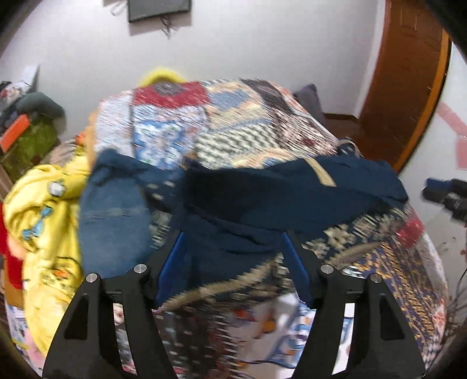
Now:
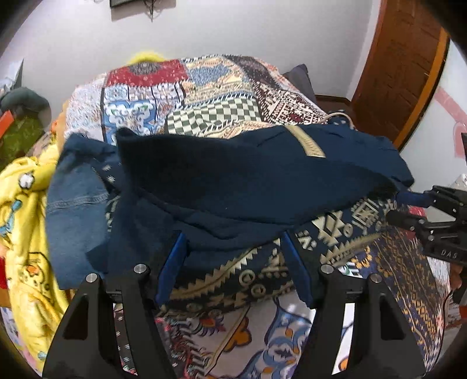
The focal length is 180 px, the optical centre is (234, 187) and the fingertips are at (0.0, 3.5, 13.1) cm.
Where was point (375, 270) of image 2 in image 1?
[375, 272]
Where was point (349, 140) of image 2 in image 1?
[355, 168]
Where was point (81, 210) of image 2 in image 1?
[117, 221]
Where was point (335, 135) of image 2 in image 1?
[343, 165]
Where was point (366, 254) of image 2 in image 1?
[366, 260]
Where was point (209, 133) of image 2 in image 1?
[236, 158]
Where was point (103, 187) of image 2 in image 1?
[144, 202]
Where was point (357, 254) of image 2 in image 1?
[359, 259]
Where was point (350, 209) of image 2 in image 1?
[351, 222]
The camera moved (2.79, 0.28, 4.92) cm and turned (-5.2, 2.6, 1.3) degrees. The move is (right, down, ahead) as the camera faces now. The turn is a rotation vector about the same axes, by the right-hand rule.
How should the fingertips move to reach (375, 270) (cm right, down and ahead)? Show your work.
In image 1: (375, 272)
Lens distortion: too large to triangulate
Estimated depth ≈ 15.0 cm
Right of the camera ≈ 17.3 cm
Down from the camera ≈ 10.1 cm
Offset = (right, down, depth) − fingertips = (17.3, 10.1, 15.0) − (0.0, 3.5, 13.1) = (17.3, 6.6, 1.9) cm
Between the fingers? no
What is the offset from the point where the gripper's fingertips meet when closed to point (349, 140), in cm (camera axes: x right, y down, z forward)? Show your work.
In image 1: (355, 168)
Lens distortion: too large to triangulate
Estimated depth ≈ 17.3 cm
Right of the camera ≈ 13.5 cm
Down from the camera ≈ -5.6 cm
Offset = (right, down, depth) − fingertips = (13.5, -5.6, 17.3) − (0.0, 3.5, 13.1) = (13.5, -9.1, 4.2) cm
Between the fingers? no
